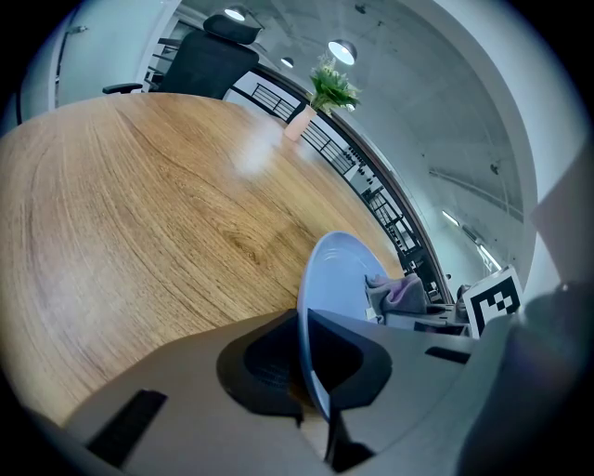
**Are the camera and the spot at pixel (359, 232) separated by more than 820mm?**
no

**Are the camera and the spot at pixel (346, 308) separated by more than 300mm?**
no

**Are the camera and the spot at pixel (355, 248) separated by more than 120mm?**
yes

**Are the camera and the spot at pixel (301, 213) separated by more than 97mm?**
yes

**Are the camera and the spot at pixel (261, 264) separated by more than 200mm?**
no

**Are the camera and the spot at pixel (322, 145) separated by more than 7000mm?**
no

